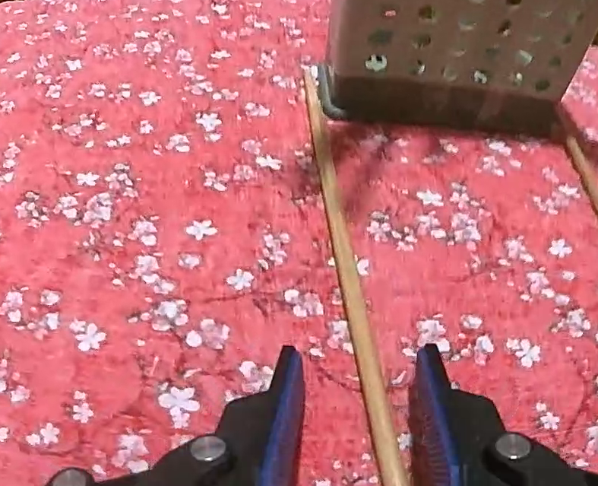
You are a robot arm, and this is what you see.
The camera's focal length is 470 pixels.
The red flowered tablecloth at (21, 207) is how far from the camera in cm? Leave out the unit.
16.8
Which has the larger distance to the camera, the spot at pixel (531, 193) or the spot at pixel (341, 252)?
spot at pixel (531, 193)
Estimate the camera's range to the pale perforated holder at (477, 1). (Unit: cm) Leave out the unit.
16.8
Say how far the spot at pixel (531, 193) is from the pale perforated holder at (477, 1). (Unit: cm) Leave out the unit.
9.0
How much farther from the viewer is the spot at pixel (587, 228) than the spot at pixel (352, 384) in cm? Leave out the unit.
4.8
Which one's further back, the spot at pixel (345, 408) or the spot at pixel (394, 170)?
spot at pixel (394, 170)
